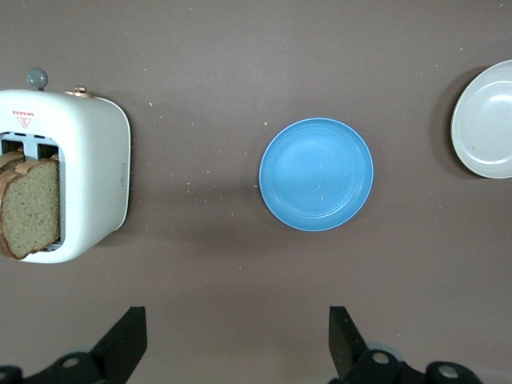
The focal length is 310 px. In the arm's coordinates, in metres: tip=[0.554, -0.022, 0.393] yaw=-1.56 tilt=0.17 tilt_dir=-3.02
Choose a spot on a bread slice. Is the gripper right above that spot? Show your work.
Bread slice: at (29, 188)
Going straight down, the gripper lands at: (248, 172)
Gap right in the picture ≈ -0.245 m
Gap up in the picture ≈ 0.026 m (measured parallel to the ground, though from here the point appears below the landing spot)
Picture right, in the arm's axes = (cos(yaw), sin(yaw)) = (cos(-1.56), sin(-1.56)) = (0.011, -1.000)
Picture up, in the arm's axes = (-sin(yaw), cos(yaw)) = (1.000, 0.011)
Move = gap right × picture right + gap up × picture up = -0.245 × (0.011, -1.000) + 0.026 × (1.000, 0.011) = (0.023, 0.245) m
Target = tip + move = (0.554, -0.022) + (0.023, 0.245) = (0.577, 0.223) m
Length of the move = √(0.023² + 0.245²) = 0.246 m
Lined up (within 0.02 m)? 0.246 ≥ 0.02, so no
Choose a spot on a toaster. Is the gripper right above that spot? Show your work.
Toaster: at (75, 124)
Going straight down, the gripper lands at: (248, 172)
Gap right in the picture ≈ -0.204 m
Gap up in the picture ≈ 0.094 m
Picture right, in the arm's axes = (cos(yaw), sin(yaw)) = (cos(-1.56), sin(-1.56)) = (0.011, -1.000)
Picture up, in the arm's axes = (-sin(yaw), cos(yaw)) = (1.000, 0.011)
Move = gap right × picture right + gap up × picture up = -0.204 × (0.011, -1.000) + 0.094 × (1.000, 0.011) = (0.092, 0.205) m
Target = tip + move = (0.554, -0.022) + (0.092, 0.205) = (0.646, 0.183) m
Length of the move = √(0.092² + 0.205²) = 0.225 m
Lined up (within 0.02 m)? 0.225 ≥ 0.02, so no
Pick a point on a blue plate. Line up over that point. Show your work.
Blue plate: at (317, 166)
Going straight down, the gripper lands at: (248, 172)
Gap right in the picture ≈ 0.123 m
Gap up in the picture ≈ 0.010 m
Picture right, in the arm's axes = (cos(yaw), sin(yaw)) = (cos(-1.56), sin(-1.56)) = (0.011, -1.000)
Picture up, in the arm's axes = (-sin(yaw), cos(yaw)) = (1.000, 0.011)
Move = gap right × picture right + gap up × picture up = 0.123 × (0.011, -1.000) + 0.010 × (1.000, 0.011) = (0.011, -0.123) m
Target = tip + move = (0.554, -0.022) + (0.011, -0.123) = (0.565, -0.145) m
Length of the move = √(0.011² + (-0.123)²) = 0.123 m
Lined up already (within 0.02 m)? 0.123 ≥ 0.02, so no
